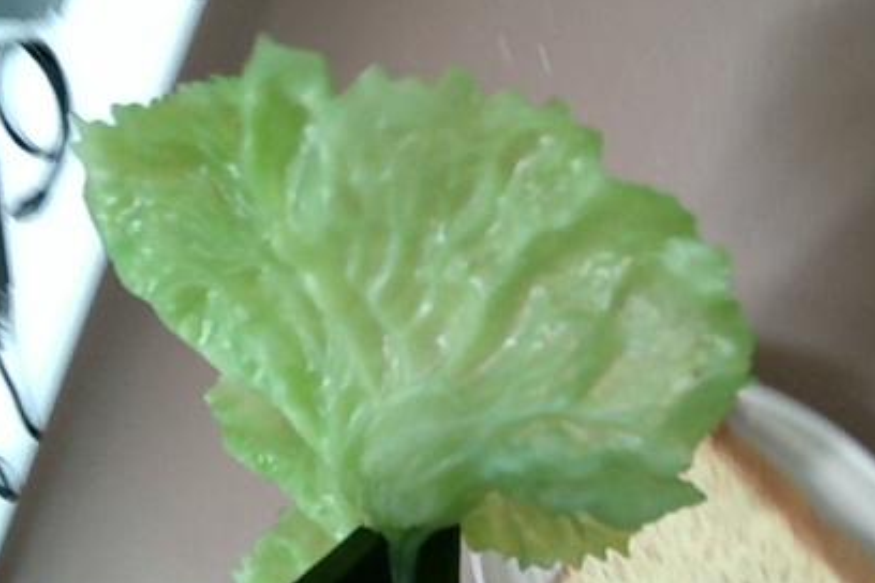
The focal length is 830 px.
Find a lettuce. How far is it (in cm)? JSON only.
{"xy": [485, 335], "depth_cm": 12.7}
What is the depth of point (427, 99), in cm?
13.0
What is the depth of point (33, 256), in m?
0.620
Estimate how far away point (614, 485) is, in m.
0.141
